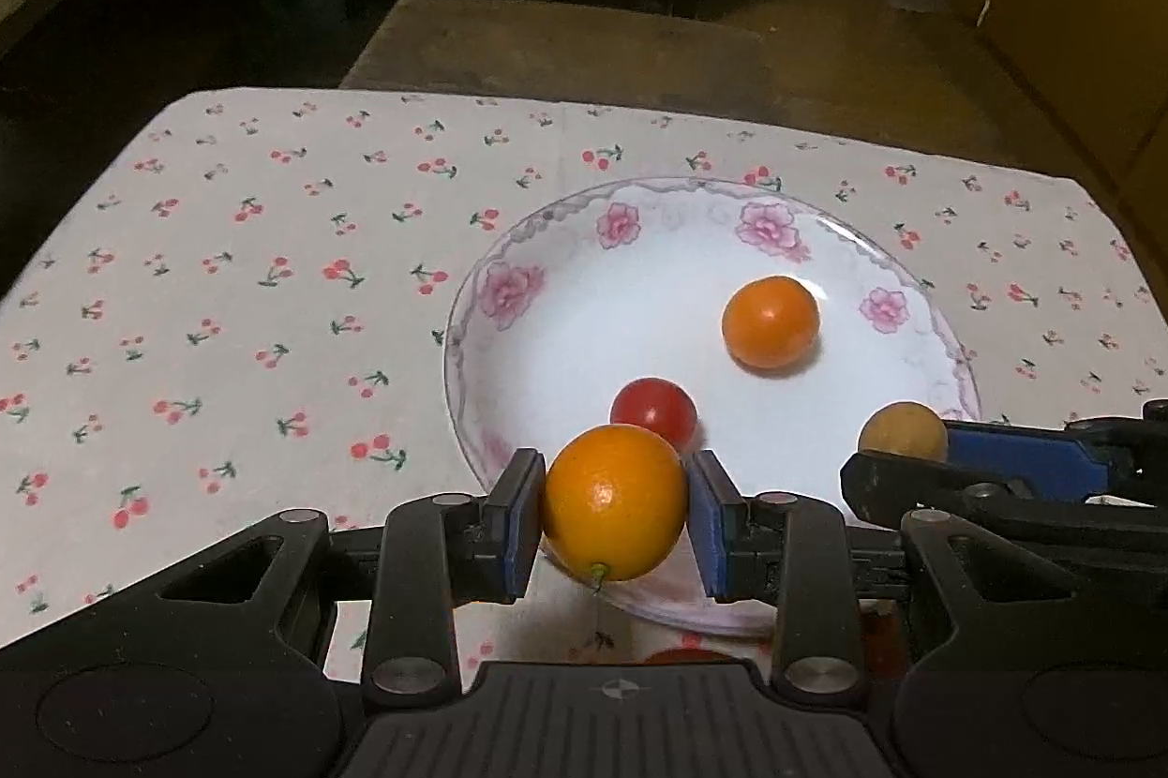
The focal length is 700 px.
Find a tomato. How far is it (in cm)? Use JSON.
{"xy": [650, 403], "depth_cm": 22.1}
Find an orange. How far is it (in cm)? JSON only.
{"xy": [613, 492], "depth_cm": 13.7}
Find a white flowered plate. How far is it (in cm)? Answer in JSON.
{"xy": [613, 285], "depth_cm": 27.9}
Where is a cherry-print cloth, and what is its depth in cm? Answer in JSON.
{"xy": [217, 348], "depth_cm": 24.4}
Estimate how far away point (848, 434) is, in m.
0.250
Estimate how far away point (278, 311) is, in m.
0.261
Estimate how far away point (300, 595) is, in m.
0.075
